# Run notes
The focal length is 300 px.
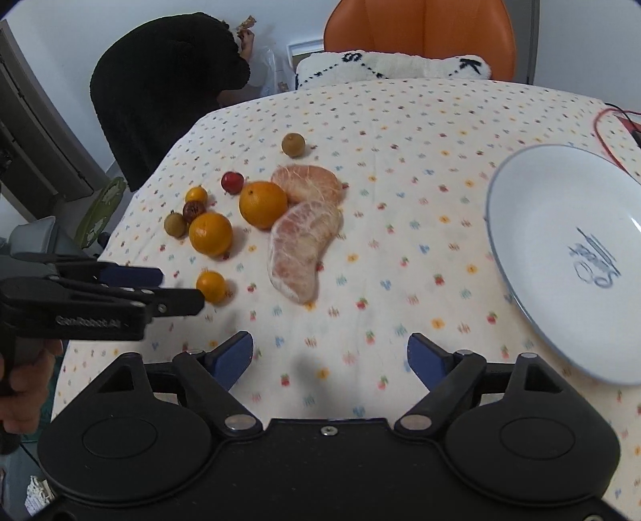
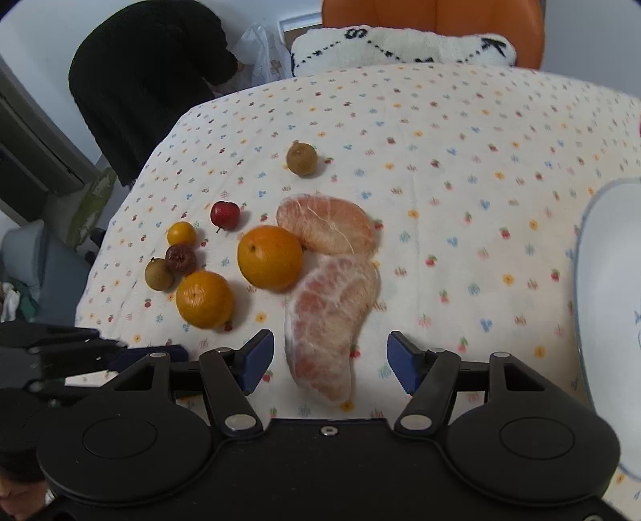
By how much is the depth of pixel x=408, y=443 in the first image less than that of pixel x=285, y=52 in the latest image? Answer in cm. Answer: 111.7
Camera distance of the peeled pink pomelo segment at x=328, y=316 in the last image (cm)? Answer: 16.6
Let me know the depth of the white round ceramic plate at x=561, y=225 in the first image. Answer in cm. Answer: 19.1
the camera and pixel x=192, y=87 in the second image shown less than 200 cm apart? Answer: yes
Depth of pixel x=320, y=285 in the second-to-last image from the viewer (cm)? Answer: 22.0
